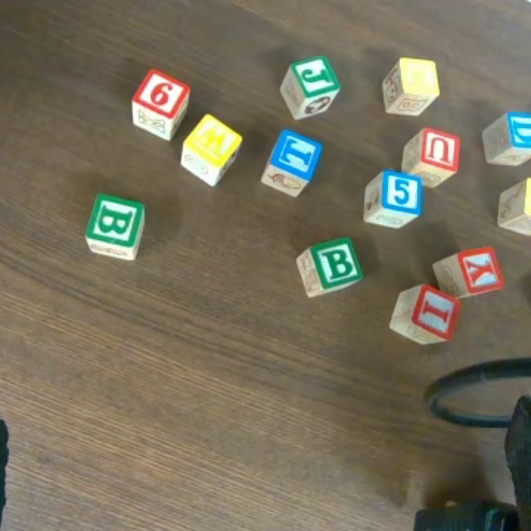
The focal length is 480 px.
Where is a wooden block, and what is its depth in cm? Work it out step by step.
Pixel: (424, 319)
Edges: (397, 305), (456, 325)
Span in pixels = √((456 − 397)² + (325 − 305)²) = 62 px
Physical span ≈ 4.0 cm
Distance from the camera = focal length × physical span / span in pixels = 480 × 4.0 / 62 = 31.0 cm
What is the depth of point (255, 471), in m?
0.306
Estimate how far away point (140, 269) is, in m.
0.325
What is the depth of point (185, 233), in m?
0.337
